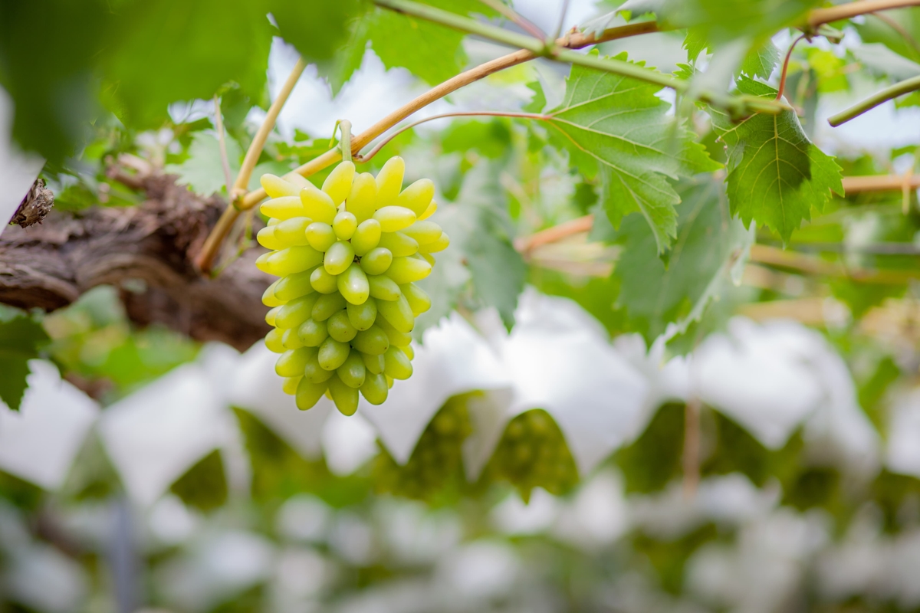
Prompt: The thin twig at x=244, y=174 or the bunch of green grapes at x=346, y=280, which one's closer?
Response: the bunch of green grapes

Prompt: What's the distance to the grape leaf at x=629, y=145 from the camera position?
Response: approx. 60 cm

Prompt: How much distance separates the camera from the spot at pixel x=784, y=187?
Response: approx. 59 cm

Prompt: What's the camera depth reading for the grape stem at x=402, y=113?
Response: approx. 54 cm

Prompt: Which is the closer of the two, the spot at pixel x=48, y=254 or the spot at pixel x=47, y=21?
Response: the spot at pixel x=47, y=21

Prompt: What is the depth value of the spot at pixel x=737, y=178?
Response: approx. 59 cm

